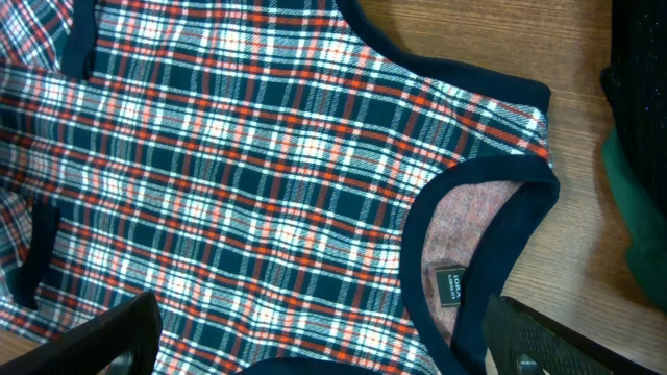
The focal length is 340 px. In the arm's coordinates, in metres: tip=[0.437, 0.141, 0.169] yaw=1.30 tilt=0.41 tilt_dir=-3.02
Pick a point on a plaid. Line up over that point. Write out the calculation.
Plaid: at (240, 154)
Spot straight below the gripper: (366, 220)
Gap right in the image ≈ -0.108 m
Gap up in the image ≈ 0.051 m
Image right, in the arm's axes = (cos(yaw), sin(yaw)) = (cos(1.30), sin(1.30)) = (0.267, 0.964)
Image up, in the arm's axes = (-sin(yaw), cos(yaw)) = (-0.964, 0.267)
Move = gap right × image right + gap up × image up = -0.108 × (0.267, 0.964) + 0.051 × (-0.964, 0.267) = (-0.078, -0.090) m
New position = tip + move = (0.437, 0.141) + (-0.078, -0.090) = (0.359, 0.051) m
Distance to move = √((-0.078)² + (-0.090)²) = 0.119 m
Lined up before moving (within 0.02 m)? 0.119 ≥ 0.02, so no
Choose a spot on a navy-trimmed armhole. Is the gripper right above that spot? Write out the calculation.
Navy-trimmed armhole: at (519, 168)
Spot straight below the gripper: (366, 220)
Gap right in the image ≈ 0.101 m
Gap up in the image ≈ 0.041 m
Image right, in the arm's axes = (cos(yaw), sin(yaw)) = (cos(1.30), sin(1.30)) = (0.267, 0.964)
Image up, in the arm's axes = (-sin(yaw), cos(yaw)) = (-0.964, 0.267)
Move = gap right × image right + gap up × image up = 0.101 × (0.267, 0.964) + 0.041 × (-0.964, 0.267) = (-0.013, 0.108) m
New position = tip + move = (0.437, 0.141) + (-0.013, 0.108) = (0.424, 0.249) m
Distance to move = √((-0.013)² + 0.108²) = 0.109 m
Lined up (within 0.02 m)? 0.109 ≥ 0.02, so no
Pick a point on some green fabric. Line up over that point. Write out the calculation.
Green fabric: at (644, 220)
Spot straight below the gripper: (366, 220)
Gap right in the image ≈ 0.187 m
Gap up in the image ≈ 0.007 m
Image right, in the arm's axes = (cos(yaw), sin(yaw)) = (cos(1.30), sin(1.30)) = (0.267, 0.964)
Image up, in the arm's axes = (-sin(yaw), cos(yaw)) = (-0.964, 0.267)
Move = gap right × image right + gap up × image up = 0.187 × (0.267, 0.964) + 0.007 × (-0.964, 0.267) = (0.043, 0.182) m
New position = tip + move = (0.437, 0.141) + (0.043, 0.182) = (0.480, 0.323) m
Distance to move = √(0.043² + 0.182²) = 0.187 m
Lined up before moving (within 0.02 m)? 0.187 ≥ 0.02, so no
